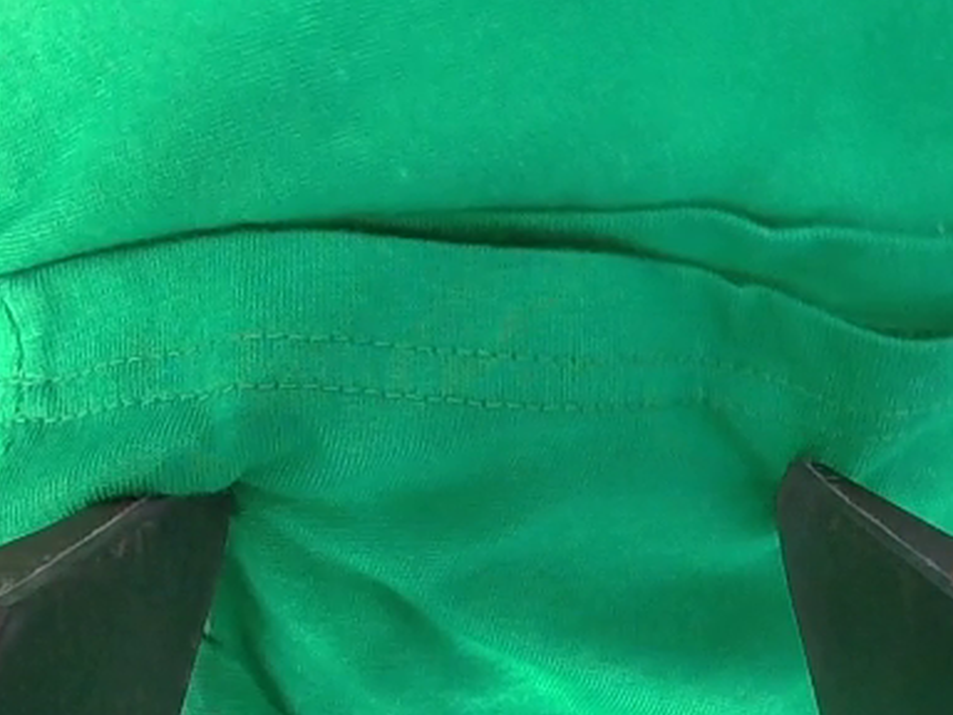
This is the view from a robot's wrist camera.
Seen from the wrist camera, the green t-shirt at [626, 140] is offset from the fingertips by 1.8 cm right.
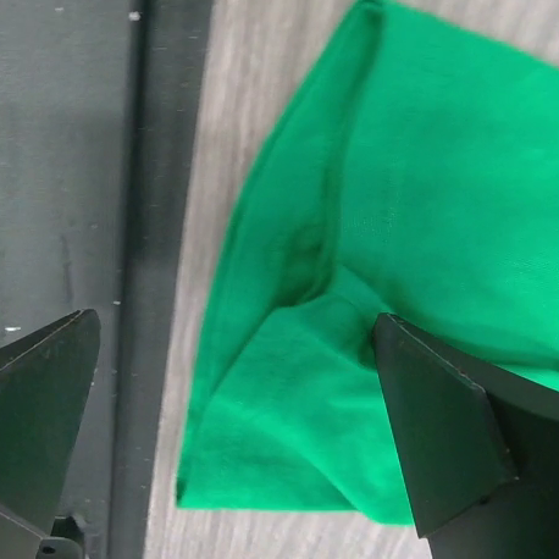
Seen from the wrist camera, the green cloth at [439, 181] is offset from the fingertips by 6.2 cm right.
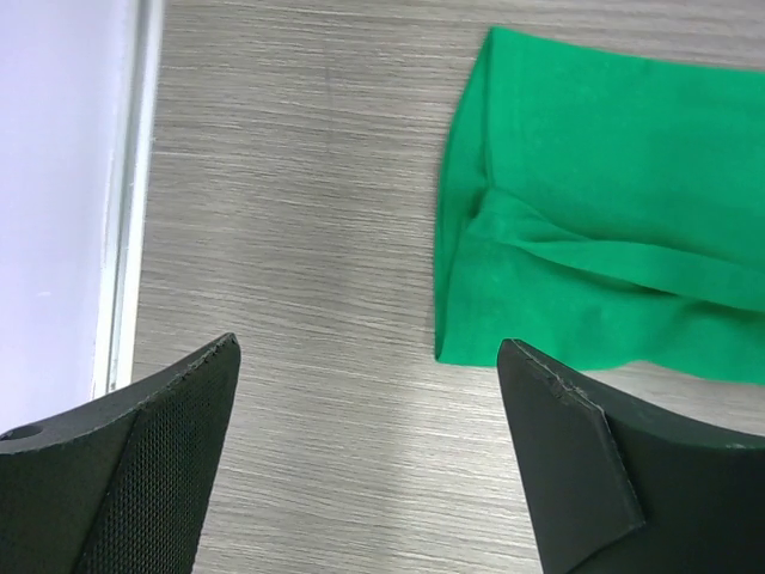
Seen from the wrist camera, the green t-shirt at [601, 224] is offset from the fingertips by 13.4 cm right.
